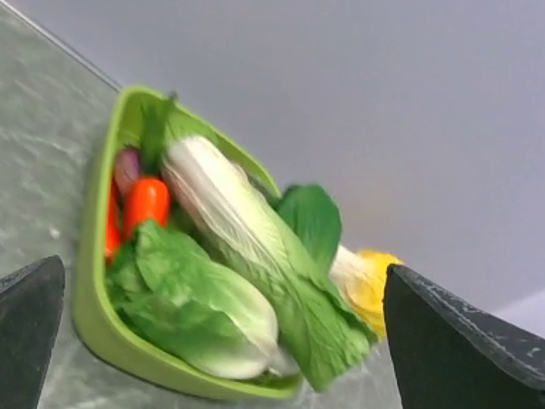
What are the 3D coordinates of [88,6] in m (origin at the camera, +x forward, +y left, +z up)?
(0.710, 0.238, 0.256)

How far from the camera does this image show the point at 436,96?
31.09 inches

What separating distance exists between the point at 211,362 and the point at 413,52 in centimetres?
48.8

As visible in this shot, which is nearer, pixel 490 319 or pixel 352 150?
pixel 490 319

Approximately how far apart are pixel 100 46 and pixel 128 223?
1.040ft

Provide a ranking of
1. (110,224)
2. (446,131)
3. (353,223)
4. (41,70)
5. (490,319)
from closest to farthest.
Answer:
(490,319) < (110,224) < (41,70) < (446,131) < (353,223)

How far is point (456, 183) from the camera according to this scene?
2.942 ft

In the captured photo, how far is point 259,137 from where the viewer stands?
845 mm

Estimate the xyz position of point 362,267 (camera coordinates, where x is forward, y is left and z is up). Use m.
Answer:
(0.866, -0.137, -0.097)

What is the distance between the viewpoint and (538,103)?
2.600 feet

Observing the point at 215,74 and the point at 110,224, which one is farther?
the point at 215,74

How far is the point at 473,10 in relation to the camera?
2.311 ft

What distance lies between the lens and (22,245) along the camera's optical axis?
1.696 feet

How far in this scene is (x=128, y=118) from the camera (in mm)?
656

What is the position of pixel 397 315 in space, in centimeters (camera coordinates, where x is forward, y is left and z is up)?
(13.6, -3.0, -2.7)

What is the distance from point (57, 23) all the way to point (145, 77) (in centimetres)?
13.4

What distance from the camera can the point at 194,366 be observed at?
488 mm

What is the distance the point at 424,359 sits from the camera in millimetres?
117

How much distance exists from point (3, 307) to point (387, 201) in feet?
2.795

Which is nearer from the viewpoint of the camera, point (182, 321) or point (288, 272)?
point (182, 321)

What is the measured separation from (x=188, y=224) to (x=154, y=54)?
287mm

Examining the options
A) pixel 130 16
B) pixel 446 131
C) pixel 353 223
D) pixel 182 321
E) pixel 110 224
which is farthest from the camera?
pixel 353 223

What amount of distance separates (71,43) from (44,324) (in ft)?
2.256
